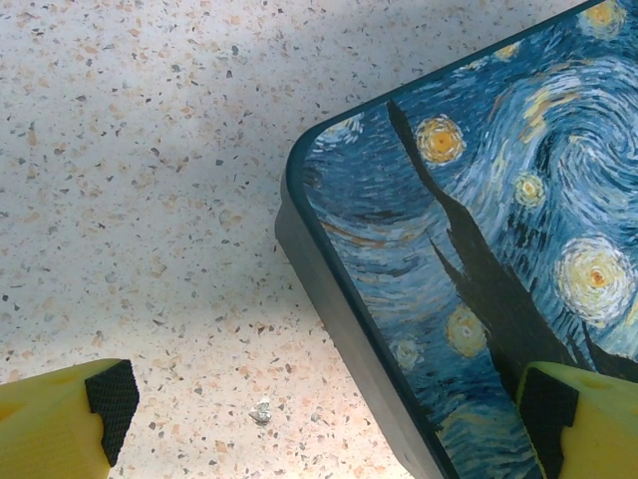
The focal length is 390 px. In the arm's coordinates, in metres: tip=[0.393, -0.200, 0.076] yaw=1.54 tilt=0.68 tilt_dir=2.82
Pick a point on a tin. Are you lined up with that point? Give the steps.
Tin: pixel (478, 200)
Going straight down, the gripper lands at: (289, 351)
Gap right in the picture ≈ 0.038 m
Gap up in the picture ≈ 0.045 m
Picture right, in the arm's axes = (cos(yaw), sin(yaw)) = (cos(1.54), sin(1.54)) = (0.031, 1.000)
Picture up, in the arm's axes = (-sin(yaw), cos(yaw)) = (-1.000, 0.031)
Move = gap right × picture right + gap up × picture up = 0.038 × (0.031, 1.000) + 0.045 × (-1.000, 0.031) = (-0.044, 0.039) m
Target = tip + move = (0.393, -0.200) + (-0.044, 0.039) = (0.349, -0.161) m
Length of the move = √((-0.044)² + 0.039²) = 0.059 m
Lined up (within 0.02 m)? 0.059 ≥ 0.02, so no
